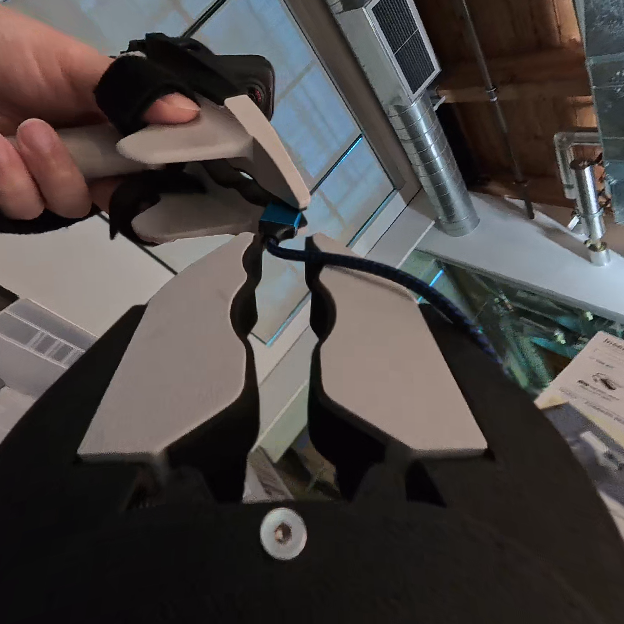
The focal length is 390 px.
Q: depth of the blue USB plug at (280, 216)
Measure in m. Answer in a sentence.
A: The camera is 0.15 m from the blue USB plug at (280, 216).
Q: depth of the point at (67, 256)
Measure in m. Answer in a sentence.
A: The camera is 2.46 m from the point at (67, 256).
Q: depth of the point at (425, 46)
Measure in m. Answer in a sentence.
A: The camera is 2.34 m from the point at (425, 46).
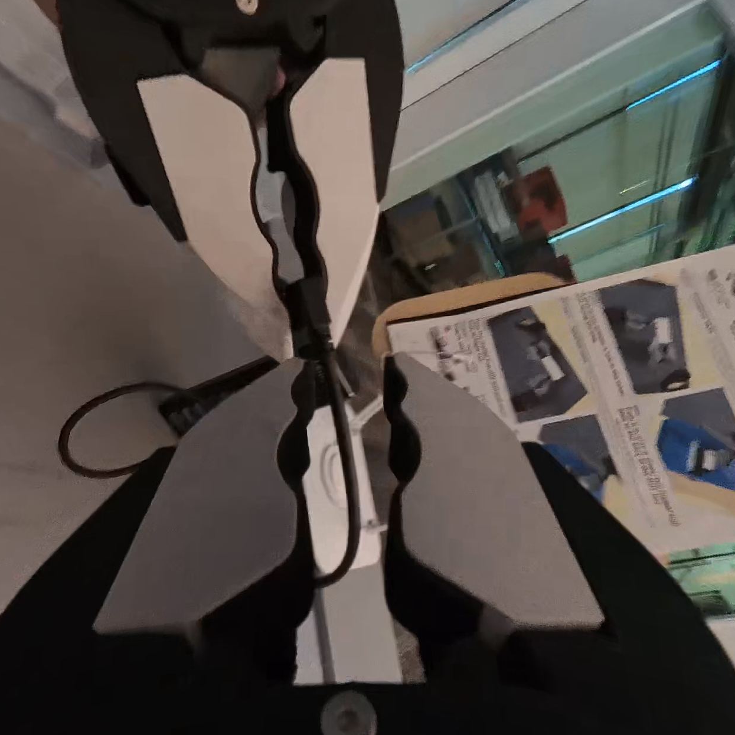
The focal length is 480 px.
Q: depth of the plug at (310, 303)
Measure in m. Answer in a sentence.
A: The camera is 0.15 m from the plug at (310, 303).
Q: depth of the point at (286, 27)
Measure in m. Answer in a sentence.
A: The camera is 0.14 m from the point at (286, 27).
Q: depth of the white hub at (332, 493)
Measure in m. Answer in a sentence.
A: The camera is 0.58 m from the white hub at (332, 493).
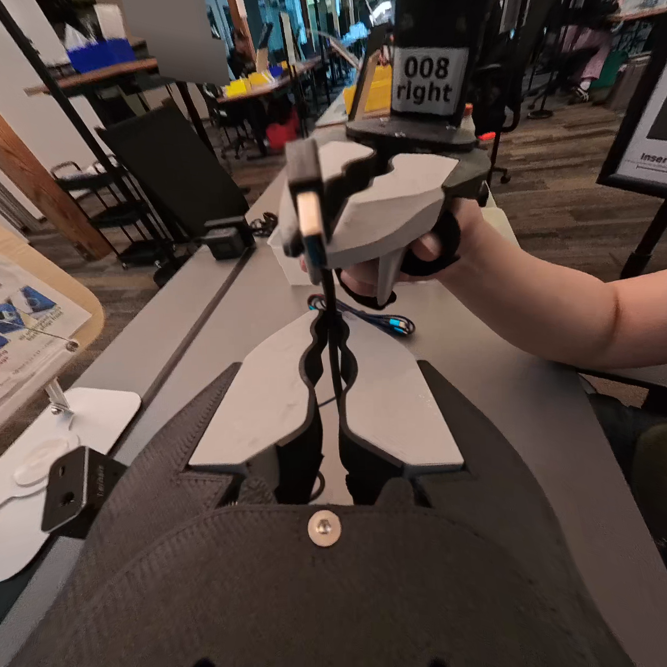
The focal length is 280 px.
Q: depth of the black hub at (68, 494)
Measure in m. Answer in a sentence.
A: The camera is 0.17 m from the black hub at (68, 494).
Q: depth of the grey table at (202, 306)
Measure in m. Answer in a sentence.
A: The camera is 0.57 m from the grey table at (202, 306).
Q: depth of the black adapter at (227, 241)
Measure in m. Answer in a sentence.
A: The camera is 0.66 m from the black adapter at (227, 241).
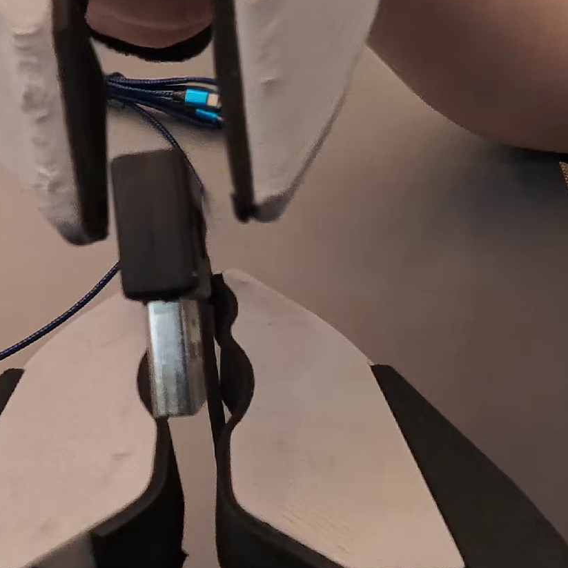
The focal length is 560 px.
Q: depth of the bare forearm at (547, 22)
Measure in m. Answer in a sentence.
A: The camera is 0.27 m from the bare forearm at (547, 22).
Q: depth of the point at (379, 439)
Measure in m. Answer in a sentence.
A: The camera is 0.08 m from the point at (379, 439).
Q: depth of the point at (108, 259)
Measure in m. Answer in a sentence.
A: The camera is 0.33 m from the point at (108, 259).
